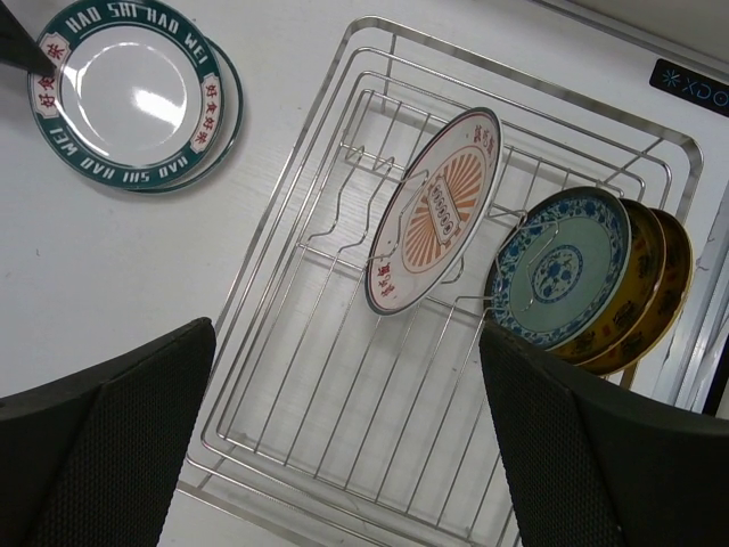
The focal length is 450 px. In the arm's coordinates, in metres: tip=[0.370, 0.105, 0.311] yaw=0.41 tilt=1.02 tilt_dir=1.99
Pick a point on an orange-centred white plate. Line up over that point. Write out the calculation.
Orange-centred white plate: at (435, 222)
Where the gripper would land: (359, 337)
Offset right in the image ≈ 0.061 m
Offset up in the image ≈ 0.091 m
Image right, in the arm's axes = (cos(yaw), sin(yaw)) = (cos(0.41), sin(0.41)) = (0.917, 0.399)
Image up, in the arm's axes = (-sin(yaw), cos(yaw)) = (-0.399, 0.917)
Move = offset right × image right + offset up × image up = 0.061 × (0.917, 0.399) + 0.091 × (-0.399, 0.917) = (0.020, 0.108) m
New position = tip + move = (0.370, 0.105) + (0.020, 0.108) = (0.390, 0.213) m
Distance to move = √(0.020² + 0.108²) = 0.110 m
Lined up already (within 0.02 m)? 0.110 ≥ 0.02, so no
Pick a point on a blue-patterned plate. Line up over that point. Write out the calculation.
Blue-patterned plate: at (560, 272)
Where the gripper would land: (359, 337)
Offset right in the image ≈ 0.170 m
Offset up in the image ≈ 0.055 m
Image right, in the arm's axes = (cos(yaw), sin(yaw)) = (cos(0.41), sin(0.41)) = (0.917, 0.399)
Image up, in the arm's axes = (-sin(yaw), cos(yaw)) = (-0.399, 0.917)
Move = offset right × image right + offset up × image up = 0.170 × (0.917, 0.399) + 0.055 × (-0.399, 0.917) = (0.134, 0.118) m
New position = tip + move = (0.370, 0.105) + (0.134, 0.118) = (0.504, 0.223) m
Distance to move = √(0.134² + 0.118²) = 0.179 m
Lined up already (within 0.02 m)? 0.179 ≥ 0.02, so no
